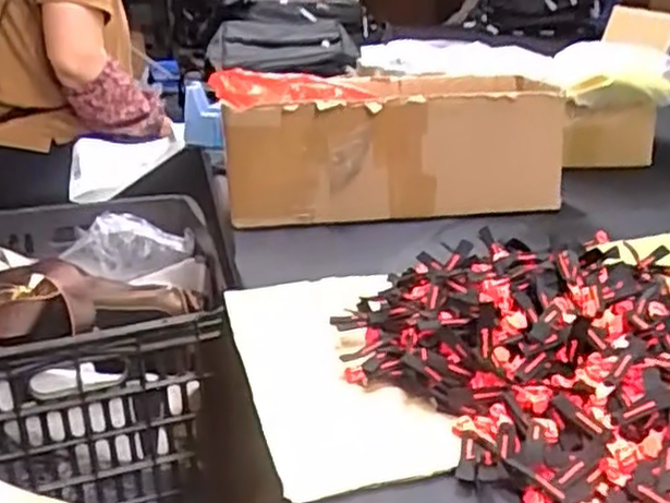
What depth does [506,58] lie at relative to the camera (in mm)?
1159

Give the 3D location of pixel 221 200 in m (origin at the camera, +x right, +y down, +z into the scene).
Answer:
(-0.164, -0.074, 1.107)

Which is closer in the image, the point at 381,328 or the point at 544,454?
the point at 544,454

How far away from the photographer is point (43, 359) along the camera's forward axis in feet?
2.493

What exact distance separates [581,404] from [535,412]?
32 mm

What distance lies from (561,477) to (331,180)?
1.686 feet

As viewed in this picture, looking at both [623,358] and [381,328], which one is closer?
[623,358]

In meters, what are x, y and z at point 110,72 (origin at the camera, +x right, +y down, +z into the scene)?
(-0.413, -0.329, 1.415)

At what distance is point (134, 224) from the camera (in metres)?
1.126

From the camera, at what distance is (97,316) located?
84.1 centimetres

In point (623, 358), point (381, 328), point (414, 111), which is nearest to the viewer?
point (623, 358)

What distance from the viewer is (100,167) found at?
4.734 ft

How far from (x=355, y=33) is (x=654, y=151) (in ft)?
3.907

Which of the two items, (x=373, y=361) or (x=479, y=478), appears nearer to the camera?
(x=479, y=478)

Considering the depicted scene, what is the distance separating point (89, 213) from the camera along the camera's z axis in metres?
1.169

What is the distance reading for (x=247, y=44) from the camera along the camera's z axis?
1810mm

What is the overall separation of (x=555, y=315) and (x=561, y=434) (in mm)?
105

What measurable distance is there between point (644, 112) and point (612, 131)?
0.167 feet

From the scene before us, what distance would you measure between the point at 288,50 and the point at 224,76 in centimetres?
95.0

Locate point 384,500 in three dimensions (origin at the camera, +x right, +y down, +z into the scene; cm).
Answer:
(3.1, 15.5, 47.3)

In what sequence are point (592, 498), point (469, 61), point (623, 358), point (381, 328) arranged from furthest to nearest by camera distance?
1. point (469, 61)
2. point (381, 328)
3. point (623, 358)
4. point (592, 498)

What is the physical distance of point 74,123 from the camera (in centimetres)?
142.7

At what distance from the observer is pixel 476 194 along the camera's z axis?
92.0 cm
